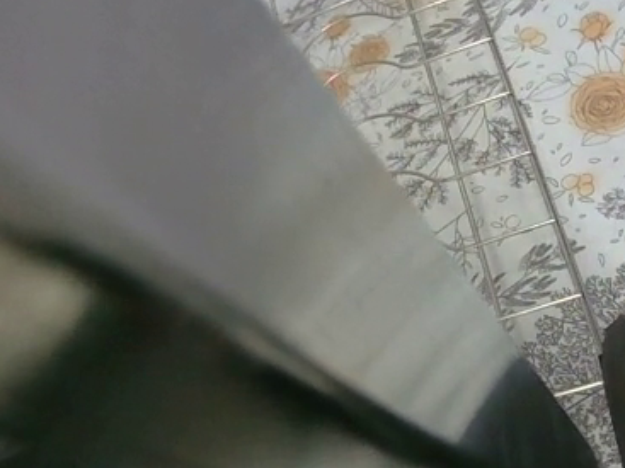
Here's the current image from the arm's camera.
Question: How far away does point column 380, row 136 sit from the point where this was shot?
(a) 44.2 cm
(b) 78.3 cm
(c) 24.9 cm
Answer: (a)

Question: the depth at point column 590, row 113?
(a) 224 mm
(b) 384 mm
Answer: (b)

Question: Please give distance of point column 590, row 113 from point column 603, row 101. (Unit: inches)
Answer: 0.4 in

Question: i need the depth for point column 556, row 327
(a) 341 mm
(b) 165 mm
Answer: (a)

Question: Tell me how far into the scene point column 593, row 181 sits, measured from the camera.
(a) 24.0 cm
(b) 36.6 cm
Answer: (b)

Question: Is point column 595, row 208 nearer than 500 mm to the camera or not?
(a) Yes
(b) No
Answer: (a)

